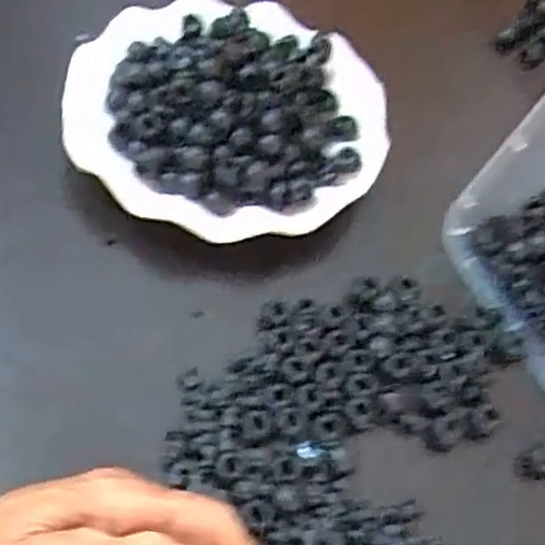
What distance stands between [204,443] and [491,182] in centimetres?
20.6

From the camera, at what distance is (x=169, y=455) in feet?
1.07

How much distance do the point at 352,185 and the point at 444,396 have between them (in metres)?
0.13

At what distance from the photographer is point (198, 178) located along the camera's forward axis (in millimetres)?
391

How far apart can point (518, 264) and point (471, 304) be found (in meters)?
0.03

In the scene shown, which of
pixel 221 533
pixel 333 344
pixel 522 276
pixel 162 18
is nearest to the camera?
pixel 221 533

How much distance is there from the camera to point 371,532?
1.067 ft

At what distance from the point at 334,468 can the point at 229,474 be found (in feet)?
0.16

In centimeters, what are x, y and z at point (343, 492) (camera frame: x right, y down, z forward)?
(3.1, 10.0, 33.1)

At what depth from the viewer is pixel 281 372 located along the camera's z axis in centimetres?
35.6

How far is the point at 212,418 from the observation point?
13.34 inches

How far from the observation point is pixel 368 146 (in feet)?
1.43

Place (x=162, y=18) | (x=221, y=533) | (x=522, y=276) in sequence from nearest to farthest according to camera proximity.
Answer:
(x=221, y=533) → (x=522, y=276) → (x=162, y=18)

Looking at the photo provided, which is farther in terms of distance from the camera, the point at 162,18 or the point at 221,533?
the point at 162,18

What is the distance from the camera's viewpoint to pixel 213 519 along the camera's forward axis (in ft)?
0.86

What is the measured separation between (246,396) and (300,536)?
6.9 cm

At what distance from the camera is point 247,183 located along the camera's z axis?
0.39m

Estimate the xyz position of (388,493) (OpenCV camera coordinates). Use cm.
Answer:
(5.2, 10.1, 33.7)

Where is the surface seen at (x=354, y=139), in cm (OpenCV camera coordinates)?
(4.5, -7.6, 43.5)

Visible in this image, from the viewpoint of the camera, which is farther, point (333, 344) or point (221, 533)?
point (333, 344)

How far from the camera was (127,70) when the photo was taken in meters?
0.43

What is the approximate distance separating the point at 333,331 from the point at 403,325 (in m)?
0.04
